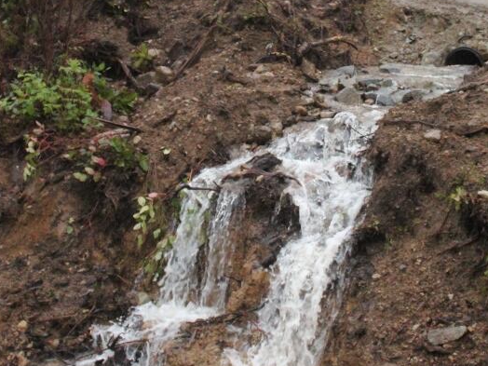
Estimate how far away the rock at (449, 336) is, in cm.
521.1
